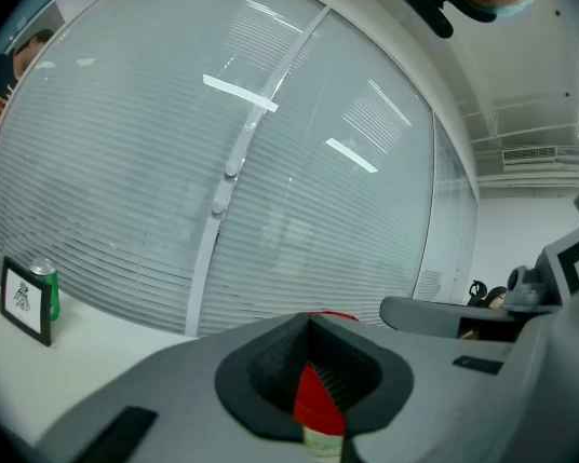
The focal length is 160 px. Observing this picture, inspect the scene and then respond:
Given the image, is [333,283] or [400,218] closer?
[333,283]

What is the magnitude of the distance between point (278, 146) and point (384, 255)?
1.933ft

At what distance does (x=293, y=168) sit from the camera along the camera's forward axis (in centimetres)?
44.7

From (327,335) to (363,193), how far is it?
1.875 feet

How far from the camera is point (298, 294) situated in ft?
1.575

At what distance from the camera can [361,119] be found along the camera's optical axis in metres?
0.532

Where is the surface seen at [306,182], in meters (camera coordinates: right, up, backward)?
(0.048, 0.143, -0.464)

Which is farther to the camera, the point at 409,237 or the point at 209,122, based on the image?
the point at 409,237

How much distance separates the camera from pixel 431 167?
2.560 feet

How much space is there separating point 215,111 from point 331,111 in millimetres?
374

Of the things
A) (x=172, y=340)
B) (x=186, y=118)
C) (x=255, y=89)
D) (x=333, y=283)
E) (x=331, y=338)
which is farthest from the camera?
(x=333, y=283)

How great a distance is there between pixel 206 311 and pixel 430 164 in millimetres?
1333

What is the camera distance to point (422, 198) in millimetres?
738

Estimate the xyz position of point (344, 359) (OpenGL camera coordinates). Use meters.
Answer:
(0.025, -0.062, -0.063)

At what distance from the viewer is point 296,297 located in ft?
1.565

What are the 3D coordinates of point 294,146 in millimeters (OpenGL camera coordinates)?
(11, 249, -442)

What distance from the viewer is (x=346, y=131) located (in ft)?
1.666

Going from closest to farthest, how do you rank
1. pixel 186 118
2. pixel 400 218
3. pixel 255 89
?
pixel 186 118
pixel 255 89
pixel 400 218

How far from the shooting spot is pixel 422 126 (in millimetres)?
735

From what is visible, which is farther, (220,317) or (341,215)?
(341,215)

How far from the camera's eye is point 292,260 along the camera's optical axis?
1.526ft

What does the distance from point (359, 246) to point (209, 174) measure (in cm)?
52.8

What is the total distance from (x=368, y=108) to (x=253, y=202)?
2.079 feet
